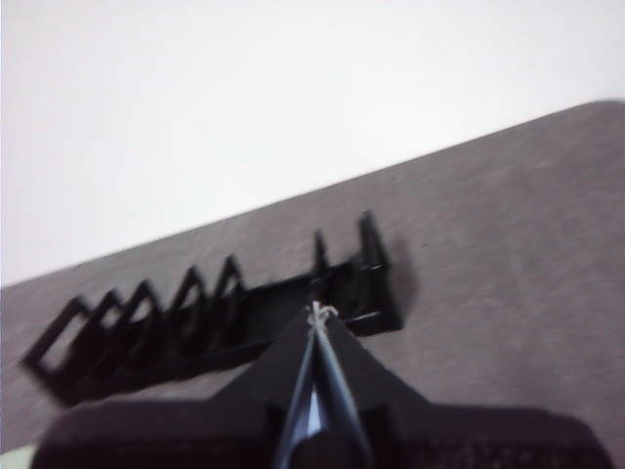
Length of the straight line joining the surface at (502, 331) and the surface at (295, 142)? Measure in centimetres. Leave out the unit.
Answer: 51
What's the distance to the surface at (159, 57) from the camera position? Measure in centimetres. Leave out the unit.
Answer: 72
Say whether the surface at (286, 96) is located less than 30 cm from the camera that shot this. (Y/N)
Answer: N
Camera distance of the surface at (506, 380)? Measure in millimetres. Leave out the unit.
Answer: 350
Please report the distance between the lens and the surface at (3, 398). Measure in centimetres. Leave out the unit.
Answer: 57
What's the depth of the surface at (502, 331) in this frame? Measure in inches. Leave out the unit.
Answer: 15
